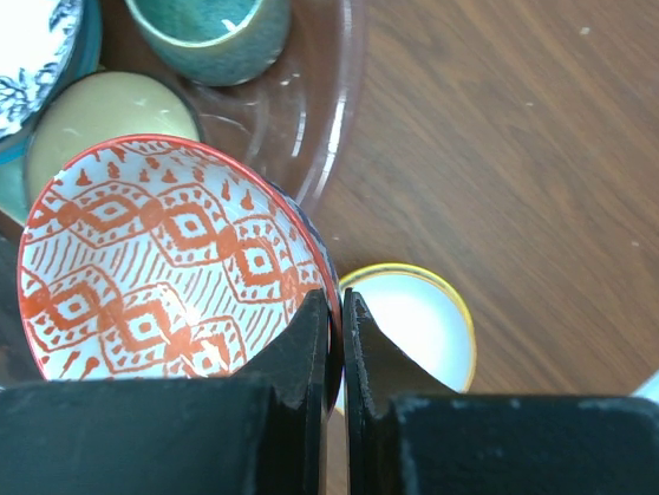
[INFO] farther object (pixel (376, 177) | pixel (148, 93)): pixel (376, 177)
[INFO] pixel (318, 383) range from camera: 8 centimeters
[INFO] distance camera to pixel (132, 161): 14 centimeters
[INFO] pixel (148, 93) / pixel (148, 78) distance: 1 centimeter
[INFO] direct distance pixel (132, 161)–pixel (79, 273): 5 centimeters
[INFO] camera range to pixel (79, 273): 17 centimeters
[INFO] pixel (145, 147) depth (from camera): 14 centimeters
